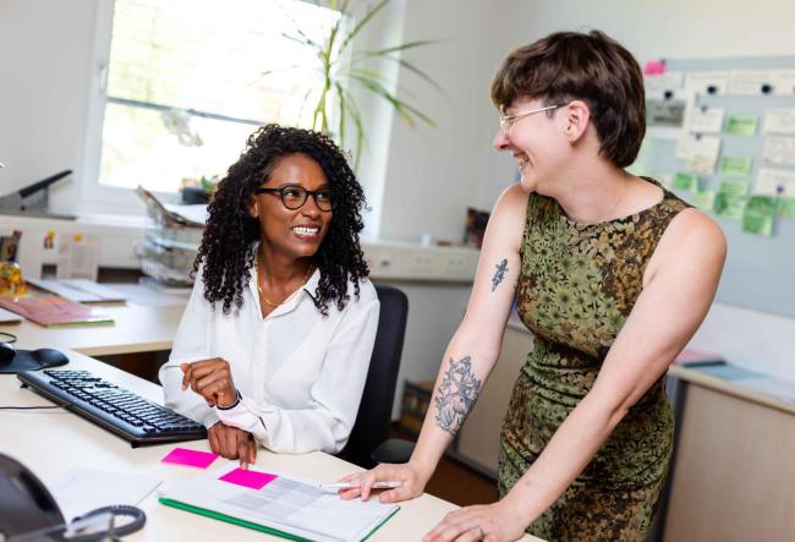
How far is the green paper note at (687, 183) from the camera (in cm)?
317.2
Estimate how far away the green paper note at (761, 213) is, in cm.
292.2
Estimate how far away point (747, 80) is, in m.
2.965
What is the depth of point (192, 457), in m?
1.427
